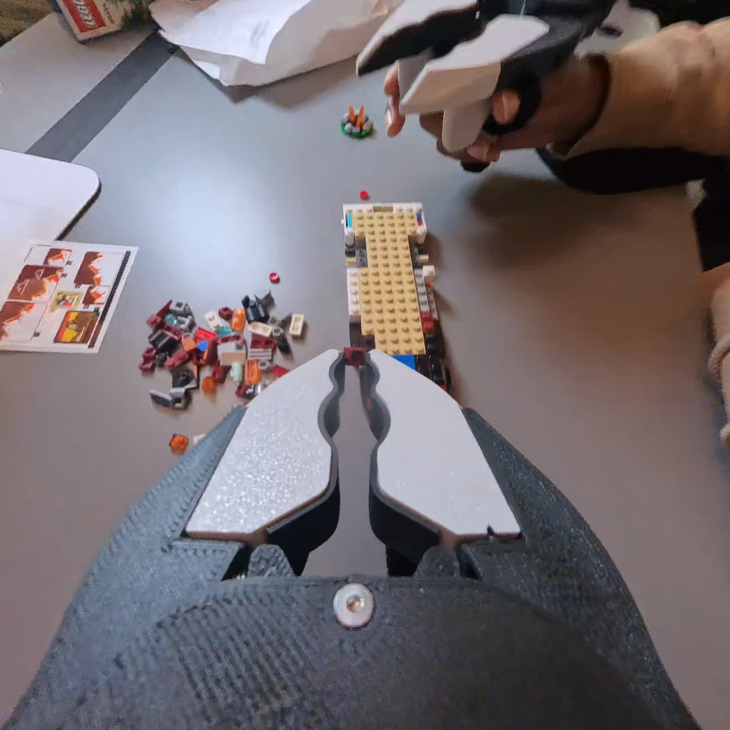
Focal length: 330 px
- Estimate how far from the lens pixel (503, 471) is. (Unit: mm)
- about 77mm
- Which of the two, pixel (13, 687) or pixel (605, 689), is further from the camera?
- pixel (13, 687)
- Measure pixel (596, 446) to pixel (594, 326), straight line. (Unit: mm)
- about 93mm
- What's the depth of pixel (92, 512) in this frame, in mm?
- about 183mm
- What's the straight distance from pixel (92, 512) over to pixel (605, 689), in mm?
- about 238mm
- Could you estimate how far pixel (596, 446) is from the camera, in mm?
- about 214mm
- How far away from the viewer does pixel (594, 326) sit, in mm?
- about 256mm
